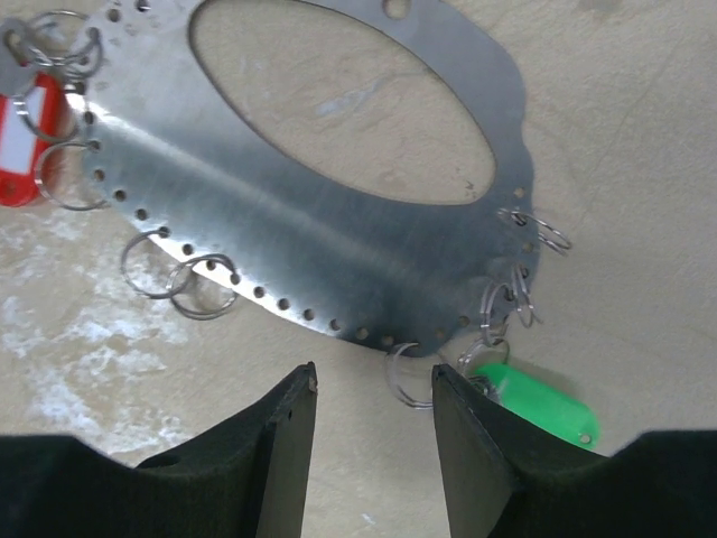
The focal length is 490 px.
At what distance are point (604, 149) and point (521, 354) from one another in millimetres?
77

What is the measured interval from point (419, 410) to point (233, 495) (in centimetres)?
12.5

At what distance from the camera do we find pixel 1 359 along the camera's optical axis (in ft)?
0.59

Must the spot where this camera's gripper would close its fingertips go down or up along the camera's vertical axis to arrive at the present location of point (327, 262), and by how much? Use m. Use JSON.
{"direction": "up", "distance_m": 0.030}

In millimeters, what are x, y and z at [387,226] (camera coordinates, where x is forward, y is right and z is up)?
(169, 10, 14)

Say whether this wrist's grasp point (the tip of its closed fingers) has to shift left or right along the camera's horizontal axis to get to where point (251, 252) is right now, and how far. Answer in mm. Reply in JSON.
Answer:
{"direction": "left", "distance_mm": 42}

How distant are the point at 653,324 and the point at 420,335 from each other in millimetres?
85

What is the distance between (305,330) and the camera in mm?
175

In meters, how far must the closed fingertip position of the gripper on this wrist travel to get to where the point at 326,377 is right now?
0.04

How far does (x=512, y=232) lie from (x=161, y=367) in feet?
0.44

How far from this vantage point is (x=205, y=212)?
0.17 meters

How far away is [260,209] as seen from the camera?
169mm

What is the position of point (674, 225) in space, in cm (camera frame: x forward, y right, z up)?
(16.6, 11.2, 1.5)

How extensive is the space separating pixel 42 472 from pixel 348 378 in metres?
0.15

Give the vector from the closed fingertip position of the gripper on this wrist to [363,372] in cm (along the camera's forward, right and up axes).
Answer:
(2.8, -0.3, -0.9)

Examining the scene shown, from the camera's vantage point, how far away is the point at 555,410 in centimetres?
16.4

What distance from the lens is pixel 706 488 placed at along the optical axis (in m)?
0.03

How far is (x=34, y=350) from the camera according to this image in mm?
179

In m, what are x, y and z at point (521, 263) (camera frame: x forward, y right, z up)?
(0.168, 0.057, 0.002)

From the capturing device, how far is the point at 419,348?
6.82 inches

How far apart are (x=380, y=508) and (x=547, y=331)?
91mm

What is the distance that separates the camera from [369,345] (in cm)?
17.4
